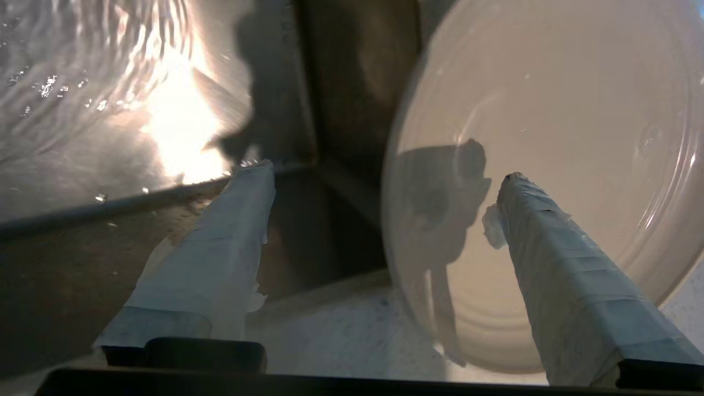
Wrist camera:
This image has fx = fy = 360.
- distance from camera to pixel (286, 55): 321 mm
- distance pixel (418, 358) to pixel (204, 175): 236 mm
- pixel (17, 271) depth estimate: 230 mm
